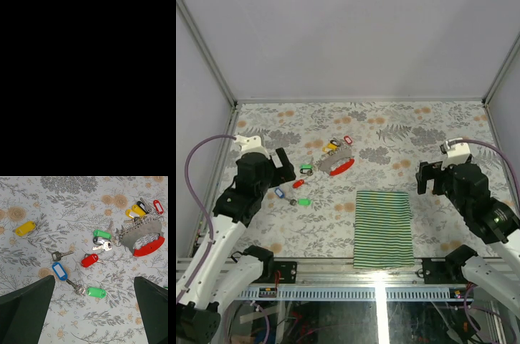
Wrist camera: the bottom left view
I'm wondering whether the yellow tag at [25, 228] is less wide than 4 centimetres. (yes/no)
yes
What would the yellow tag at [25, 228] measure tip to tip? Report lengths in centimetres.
around 5.0 centimetres
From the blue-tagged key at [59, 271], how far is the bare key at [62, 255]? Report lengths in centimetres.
around 4.1 centimetres
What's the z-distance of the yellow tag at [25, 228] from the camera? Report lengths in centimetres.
around 32.1 centimetres
